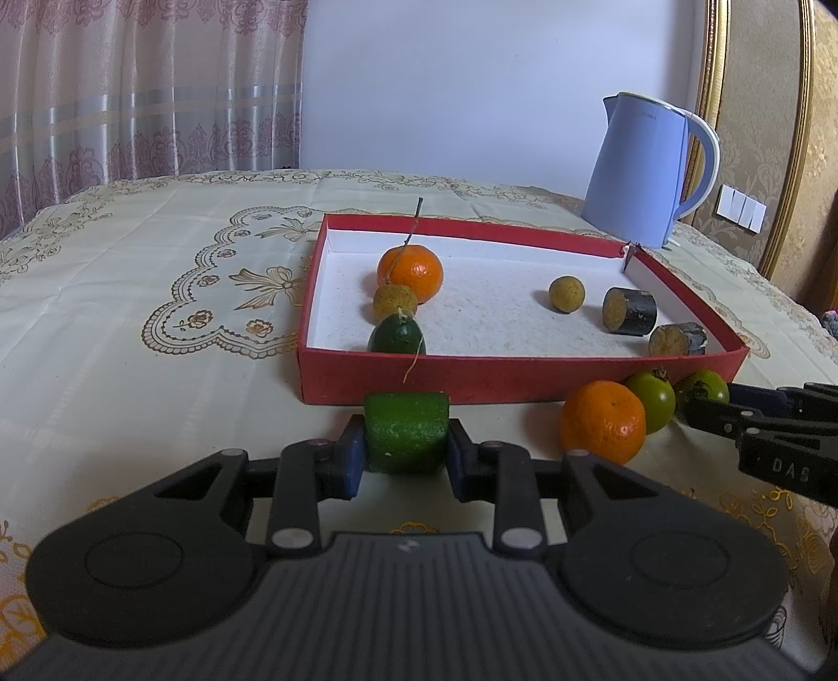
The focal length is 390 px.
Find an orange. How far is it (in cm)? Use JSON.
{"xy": [603, 417], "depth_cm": 15.0}
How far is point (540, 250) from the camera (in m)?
0.35
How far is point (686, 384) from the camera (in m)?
0.19
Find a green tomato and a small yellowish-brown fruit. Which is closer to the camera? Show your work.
Green tomato: pixel (650, 386), depth ~ 17.0 cm
Small yellowish-brown fruit: pixel (391, 299), depth ~ 22.6 cm
Comparison: 17.0 < 22.6
Closer: green tomato
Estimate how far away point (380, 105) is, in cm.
107.9
